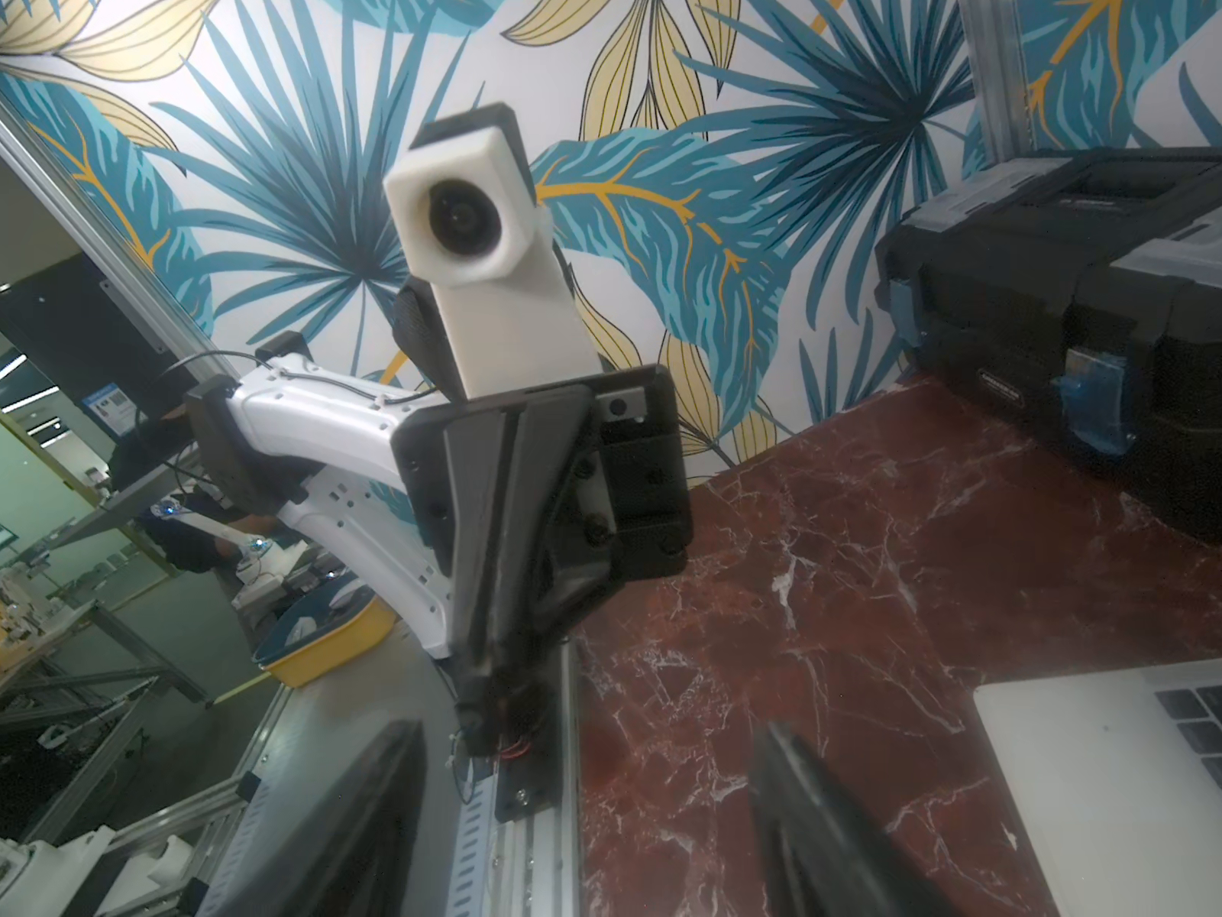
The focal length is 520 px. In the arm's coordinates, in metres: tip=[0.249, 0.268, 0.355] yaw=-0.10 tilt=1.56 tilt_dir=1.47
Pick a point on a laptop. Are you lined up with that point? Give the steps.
Laptop: pixel (1168, 766)
Going straight down, the gripper lands: below the image
Error right in the image ≈ 0.209 m
Error up in the image ≈ 0.127 m
Image right, in the arm's axes = (cos(yaw), sin(yaw)) = (cos(-0.10), sin(-0.10)) = (0.995, -0.100)
Image up, in the arm's axes = (-sin(yaw), cos(yaw)) = (0.100, 0.995)
Move = error right × image right + error up × image up = 0.209 × (0.995, -0.100) + 0.127 × (0.100, 0.995) = (0.221, 0.105) m
Goal = tip + move = (0.249, 0.268) + (0.221, 0.105) = (0.470, 0.373) m
Distance to move = √(0.221² + 0.105²) = 0.245 m
Lined up (within 0.02 m)? 0.245 ≥ 0.02, so no
